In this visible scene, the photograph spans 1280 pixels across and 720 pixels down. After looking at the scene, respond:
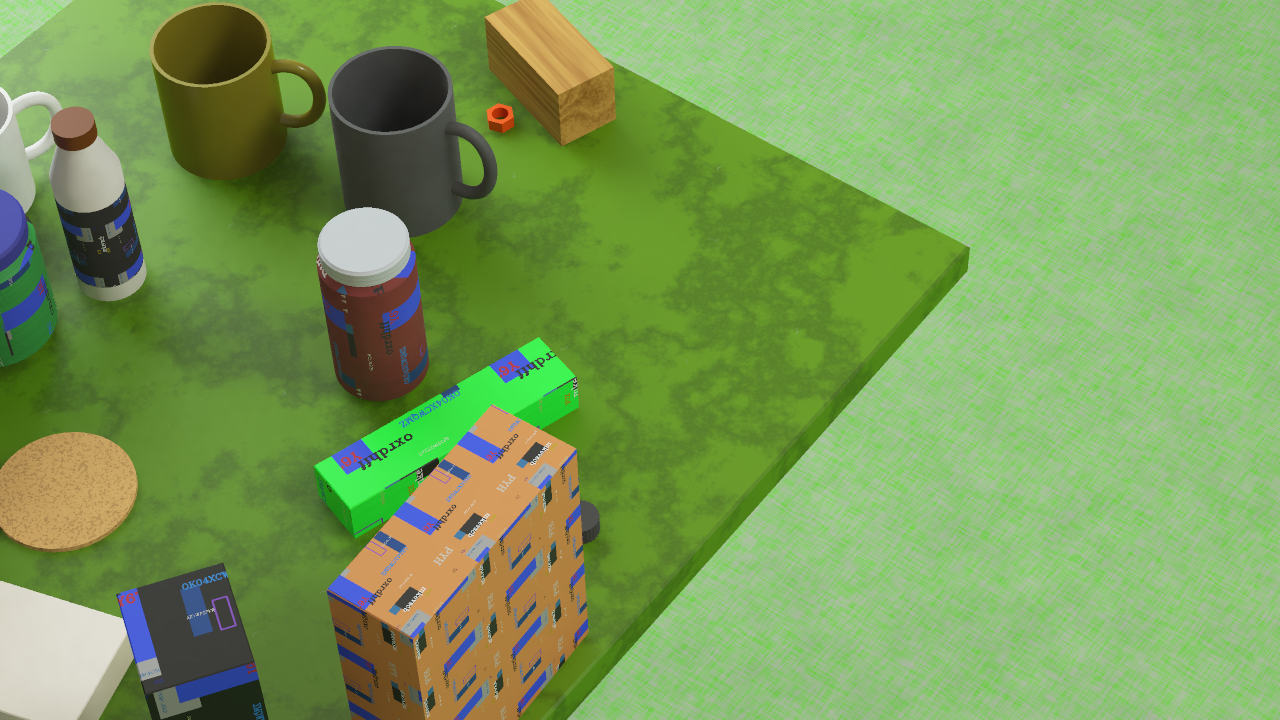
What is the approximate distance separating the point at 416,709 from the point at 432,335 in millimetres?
405

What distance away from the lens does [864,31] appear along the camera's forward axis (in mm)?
3188

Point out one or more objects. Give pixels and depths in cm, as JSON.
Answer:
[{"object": "bottle", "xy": [94, 209], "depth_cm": 191.2}, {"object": "box", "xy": [468, 583], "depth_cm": 159.2}]

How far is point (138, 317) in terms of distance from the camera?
197.7 cm

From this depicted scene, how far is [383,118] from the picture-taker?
204.2cm

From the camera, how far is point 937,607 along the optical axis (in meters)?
2.678

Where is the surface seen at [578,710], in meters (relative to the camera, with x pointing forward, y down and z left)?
(2.613, 0.333, 0.058)

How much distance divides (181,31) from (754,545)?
0.927 meters

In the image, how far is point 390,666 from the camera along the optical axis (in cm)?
160.2

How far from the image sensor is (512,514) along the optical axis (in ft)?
5.287

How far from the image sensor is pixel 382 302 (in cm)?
183.7

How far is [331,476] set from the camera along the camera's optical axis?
6.032ft

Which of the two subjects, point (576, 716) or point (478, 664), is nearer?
point (478, 664)

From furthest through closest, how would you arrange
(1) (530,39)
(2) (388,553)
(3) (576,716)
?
(3) (576,716), (1) (530,39), (2) (388,553)

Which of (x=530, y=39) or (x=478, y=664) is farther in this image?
(x=530, y=39)

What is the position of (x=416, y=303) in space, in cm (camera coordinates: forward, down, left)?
(186.9, -3.8, 15.2)

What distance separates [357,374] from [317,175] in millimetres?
227

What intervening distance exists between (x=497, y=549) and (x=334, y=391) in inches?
14.16
